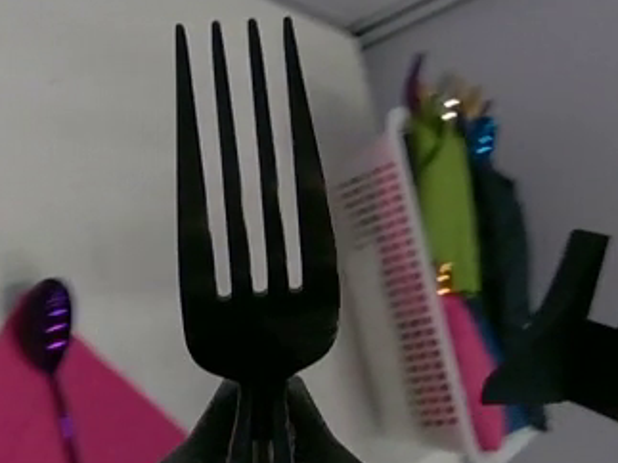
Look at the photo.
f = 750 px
(1) Tell me if the spot at (60, 412) is beyond 63 cm from the camera. (yes/no)
Solution: no
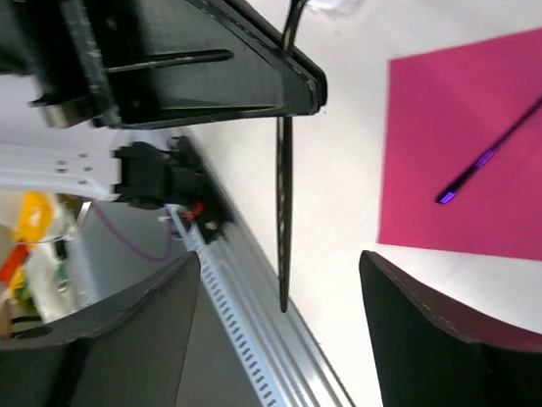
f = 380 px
(2) Tell me if the spot at (359, 160) is beyond 31 cm from the camera. (yes/no)
Solution: yes
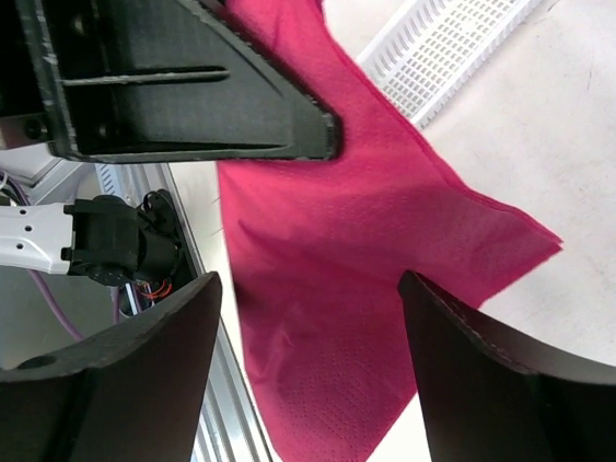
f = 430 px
(3) Tell me if the spot at (45, 185) is beyond 40 cm from the camera. (yes/no)
Solution: yes
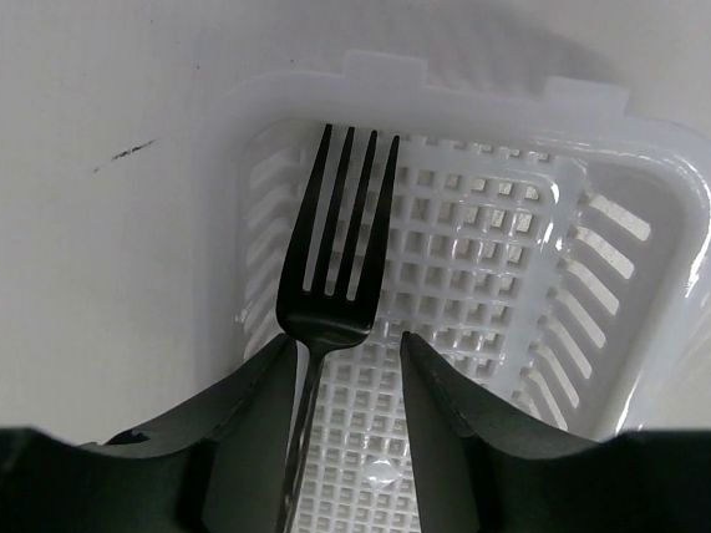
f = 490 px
(4) Tell me if the spot at (598, 135) is beyond 5 cm from the camera. (yes/no)
Solution: yes
